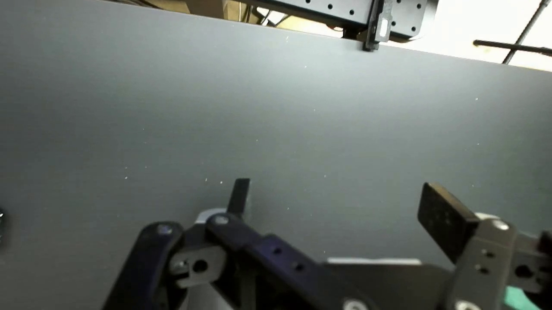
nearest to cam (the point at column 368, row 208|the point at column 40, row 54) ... the point at column 40, row 54
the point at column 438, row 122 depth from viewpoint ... 18 in
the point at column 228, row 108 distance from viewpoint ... 16 in
